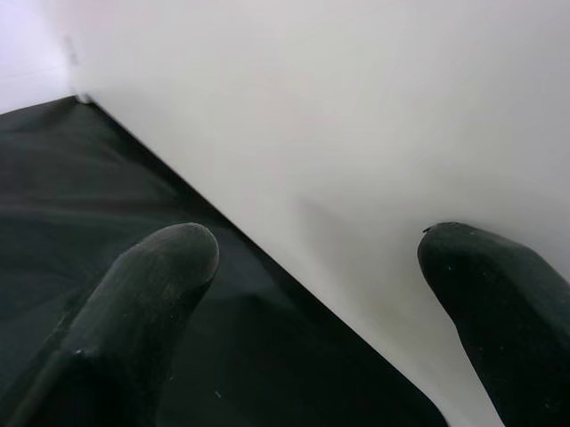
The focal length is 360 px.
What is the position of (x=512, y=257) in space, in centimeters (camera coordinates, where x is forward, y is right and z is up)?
(7.0, 4.4, -0.9)

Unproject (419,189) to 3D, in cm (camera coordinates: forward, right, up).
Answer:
(10.0, 3.6, 0.7)

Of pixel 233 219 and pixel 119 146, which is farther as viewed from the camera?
pixel 119 146

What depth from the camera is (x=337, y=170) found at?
0.12 meters

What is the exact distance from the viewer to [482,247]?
7.6 centimetres

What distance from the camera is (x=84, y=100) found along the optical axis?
1.255 ft

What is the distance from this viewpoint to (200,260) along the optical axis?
83 millimetres

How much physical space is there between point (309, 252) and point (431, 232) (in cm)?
7.5

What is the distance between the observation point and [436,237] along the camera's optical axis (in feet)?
0.29

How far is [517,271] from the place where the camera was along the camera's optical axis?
0.222 ft

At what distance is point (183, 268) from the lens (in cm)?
7.6

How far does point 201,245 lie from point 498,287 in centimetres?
6.4

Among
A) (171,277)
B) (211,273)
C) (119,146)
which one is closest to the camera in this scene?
(171,277)

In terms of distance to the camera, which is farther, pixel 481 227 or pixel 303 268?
pixel 303 268

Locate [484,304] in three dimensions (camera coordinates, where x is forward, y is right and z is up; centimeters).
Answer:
(7.4, 4.0, -1.9)

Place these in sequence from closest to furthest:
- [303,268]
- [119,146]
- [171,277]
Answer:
[171,277] → [303,268] → [119,146]

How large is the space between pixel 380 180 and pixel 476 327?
0.05 meters

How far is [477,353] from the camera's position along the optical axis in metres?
0.08

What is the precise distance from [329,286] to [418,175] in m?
0.08

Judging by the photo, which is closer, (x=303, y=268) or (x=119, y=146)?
(x=303, y=268)

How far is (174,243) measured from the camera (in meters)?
0.08

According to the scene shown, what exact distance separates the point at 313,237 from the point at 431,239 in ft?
0.22

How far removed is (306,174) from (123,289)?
0.280ft
